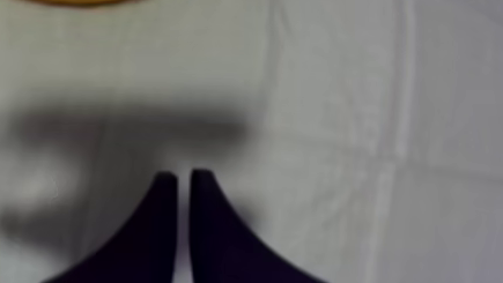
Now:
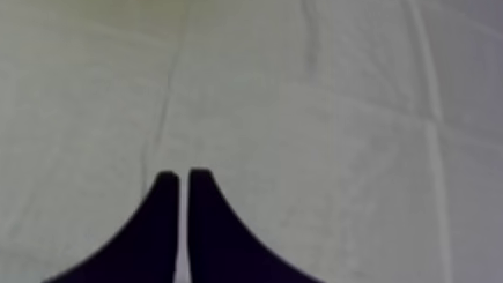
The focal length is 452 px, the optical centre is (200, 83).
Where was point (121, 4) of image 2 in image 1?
[49, 37]
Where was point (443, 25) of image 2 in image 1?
[437, 27]
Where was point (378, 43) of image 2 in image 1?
[350, 64]
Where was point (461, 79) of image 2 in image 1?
[440, 103]
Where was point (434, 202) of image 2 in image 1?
[365, 259]
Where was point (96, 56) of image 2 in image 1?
[24, 115]
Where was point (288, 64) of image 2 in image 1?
[235, 107]
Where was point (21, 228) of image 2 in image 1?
out of view
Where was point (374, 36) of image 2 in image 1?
[347, 54]
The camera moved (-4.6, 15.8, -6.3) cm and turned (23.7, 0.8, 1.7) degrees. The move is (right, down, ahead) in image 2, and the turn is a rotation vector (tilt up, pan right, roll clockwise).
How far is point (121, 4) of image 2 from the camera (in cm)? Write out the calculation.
Match in image 1: (49, 37)
Lens distortion: too large to triangulate
Estimated depth ≈ 35.1 cm
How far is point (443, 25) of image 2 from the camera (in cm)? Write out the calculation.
Match in image 1: (437, 27)
Lens distortion: too large to triangulate
Estimated depth ≈ 42.9 cm
